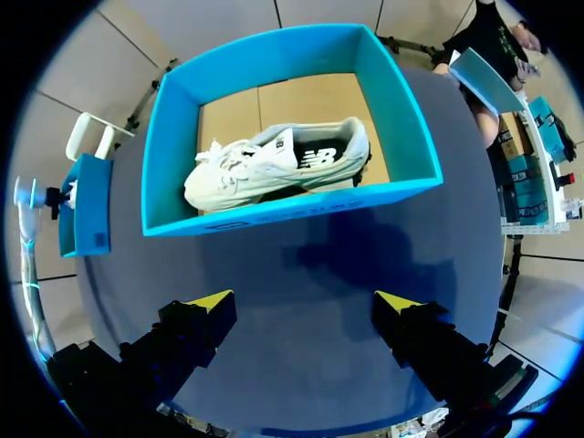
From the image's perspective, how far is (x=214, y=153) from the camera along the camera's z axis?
22.7 cm

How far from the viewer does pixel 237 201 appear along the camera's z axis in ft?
0.837

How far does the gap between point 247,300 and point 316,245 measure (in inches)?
6.28

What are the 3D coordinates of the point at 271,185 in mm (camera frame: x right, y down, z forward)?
(-40, -47, 229)

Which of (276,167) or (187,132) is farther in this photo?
(187,132)

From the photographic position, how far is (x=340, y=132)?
23.1cm

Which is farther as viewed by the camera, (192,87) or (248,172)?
(192,87)

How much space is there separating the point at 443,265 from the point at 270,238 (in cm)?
33.0

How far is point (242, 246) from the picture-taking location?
12.62 inches

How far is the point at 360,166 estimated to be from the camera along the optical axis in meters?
0.232

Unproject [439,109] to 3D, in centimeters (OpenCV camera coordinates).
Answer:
(30.8, -26.4, 29.9)

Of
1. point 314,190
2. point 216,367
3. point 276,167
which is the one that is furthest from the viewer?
point 216,367

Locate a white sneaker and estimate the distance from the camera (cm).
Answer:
(274, 169), 20.3 cm

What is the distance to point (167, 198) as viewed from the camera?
0.241 metres

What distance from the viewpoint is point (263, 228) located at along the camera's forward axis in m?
0.318

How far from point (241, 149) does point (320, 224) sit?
6.67 inches

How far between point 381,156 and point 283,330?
1.181ft

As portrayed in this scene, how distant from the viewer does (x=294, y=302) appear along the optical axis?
31.1 cm
